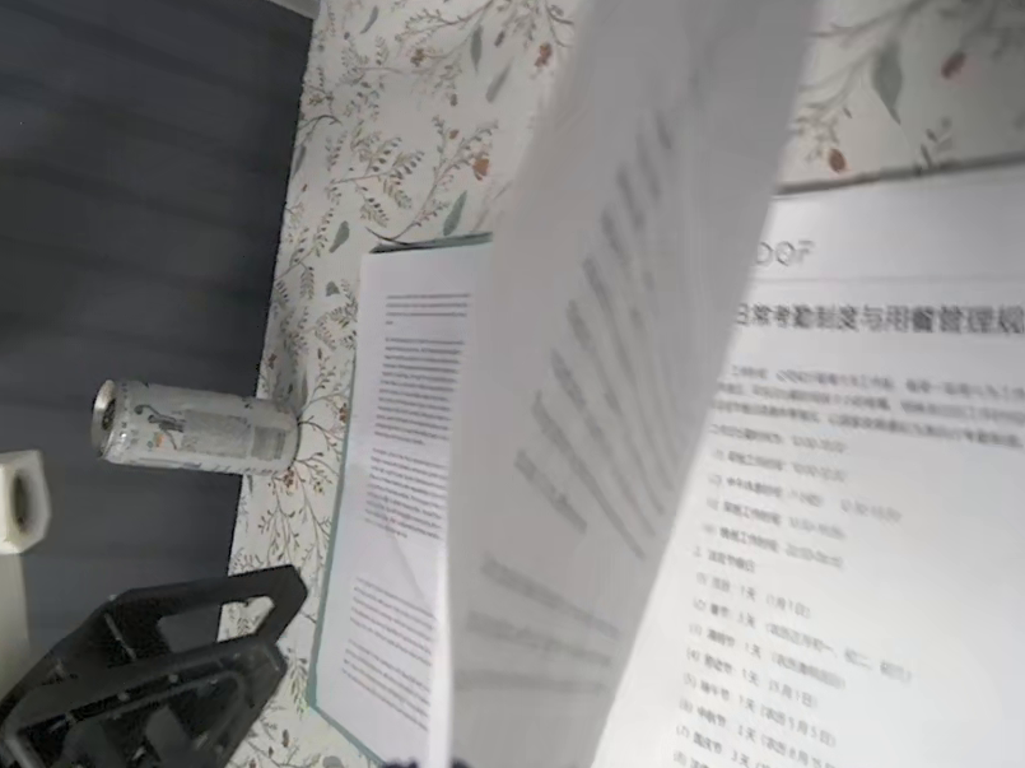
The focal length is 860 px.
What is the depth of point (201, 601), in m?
0.347
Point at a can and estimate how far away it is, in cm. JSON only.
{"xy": [154, 424], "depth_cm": 60.9}
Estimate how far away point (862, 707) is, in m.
0.302
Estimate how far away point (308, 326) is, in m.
0.698
